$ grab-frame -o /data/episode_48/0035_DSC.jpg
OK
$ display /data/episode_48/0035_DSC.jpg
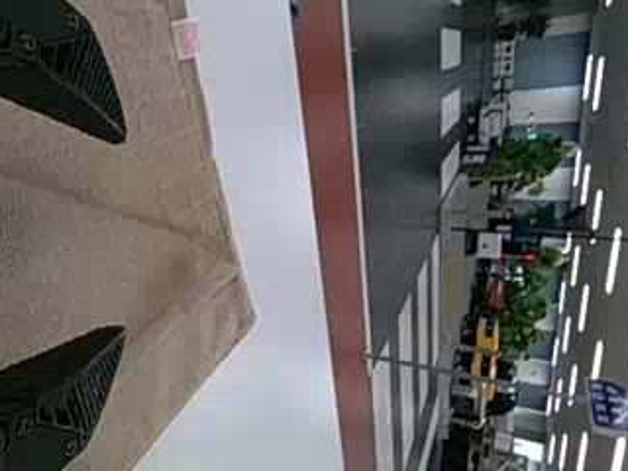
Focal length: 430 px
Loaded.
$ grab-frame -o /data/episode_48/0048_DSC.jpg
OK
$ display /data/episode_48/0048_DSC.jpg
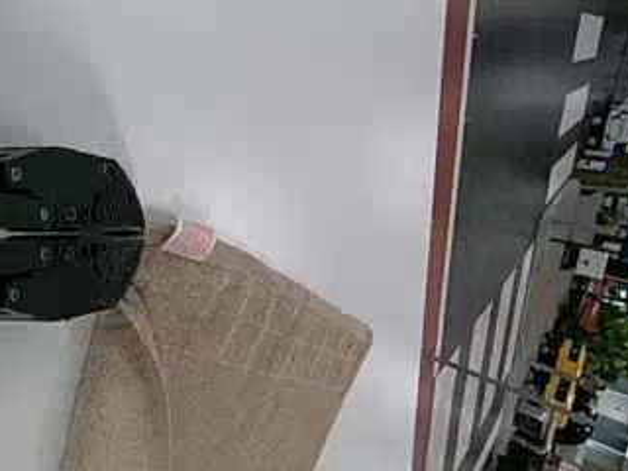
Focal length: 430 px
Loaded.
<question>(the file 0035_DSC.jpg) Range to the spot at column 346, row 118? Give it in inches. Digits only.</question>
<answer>113.5</answer>
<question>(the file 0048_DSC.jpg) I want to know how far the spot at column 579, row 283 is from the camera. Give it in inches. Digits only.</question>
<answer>450.0</answer>
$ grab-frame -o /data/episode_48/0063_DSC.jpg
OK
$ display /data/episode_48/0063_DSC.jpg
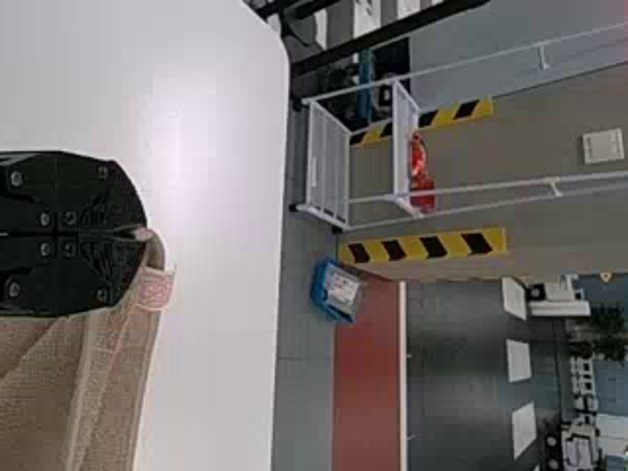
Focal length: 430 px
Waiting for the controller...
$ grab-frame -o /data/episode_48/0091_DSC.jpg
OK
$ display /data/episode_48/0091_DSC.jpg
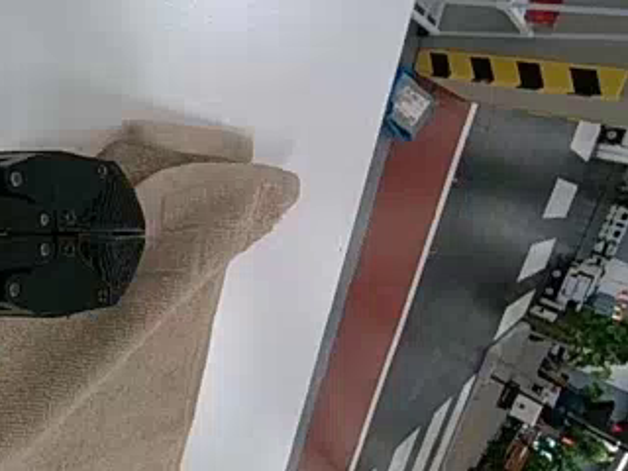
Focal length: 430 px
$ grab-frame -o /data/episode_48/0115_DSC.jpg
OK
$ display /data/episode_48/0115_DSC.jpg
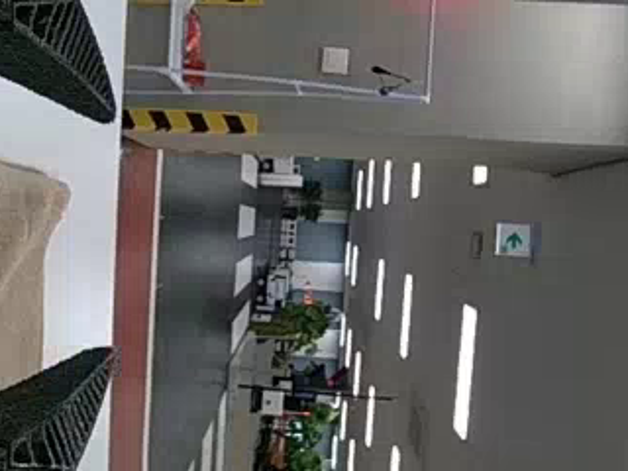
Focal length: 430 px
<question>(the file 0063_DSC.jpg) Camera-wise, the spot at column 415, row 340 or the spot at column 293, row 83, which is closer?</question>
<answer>spot at column 293, row 83</answer>
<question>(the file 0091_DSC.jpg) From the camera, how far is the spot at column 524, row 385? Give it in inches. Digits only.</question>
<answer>335.5</answer>
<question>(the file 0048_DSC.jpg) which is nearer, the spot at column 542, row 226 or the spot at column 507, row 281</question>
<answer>spot at column 507, row 281</answer>
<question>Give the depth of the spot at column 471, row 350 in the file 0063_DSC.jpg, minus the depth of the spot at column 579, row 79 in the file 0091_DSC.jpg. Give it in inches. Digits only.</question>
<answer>110.2</answer>
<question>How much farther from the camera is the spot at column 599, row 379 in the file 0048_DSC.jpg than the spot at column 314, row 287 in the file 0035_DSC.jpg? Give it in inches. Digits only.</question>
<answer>332.2</answer>
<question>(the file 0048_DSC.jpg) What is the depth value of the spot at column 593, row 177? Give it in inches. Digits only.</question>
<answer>296.9</answer>
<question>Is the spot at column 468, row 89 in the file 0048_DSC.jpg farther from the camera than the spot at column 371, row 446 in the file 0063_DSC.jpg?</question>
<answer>Yes</answer>
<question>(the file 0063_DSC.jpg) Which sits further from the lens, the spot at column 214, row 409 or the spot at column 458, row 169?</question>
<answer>spot at column 458, row 169</answer>
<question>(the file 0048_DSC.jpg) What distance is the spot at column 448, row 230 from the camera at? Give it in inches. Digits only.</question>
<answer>123.4</answer>
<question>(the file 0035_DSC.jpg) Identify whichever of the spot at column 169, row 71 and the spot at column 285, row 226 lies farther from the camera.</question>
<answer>spot at column 285, row 226</answer>
